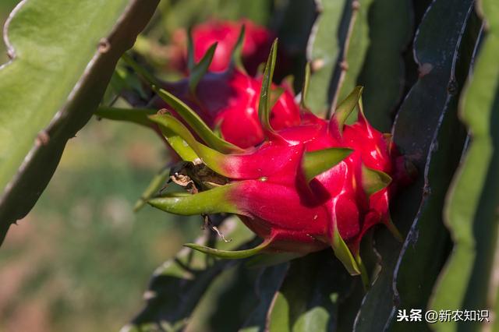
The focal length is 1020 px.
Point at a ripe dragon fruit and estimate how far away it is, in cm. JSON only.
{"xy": [288, 177], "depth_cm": 55.6}
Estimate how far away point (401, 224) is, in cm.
59.5
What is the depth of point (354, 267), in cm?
55.9
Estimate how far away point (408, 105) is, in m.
0.610
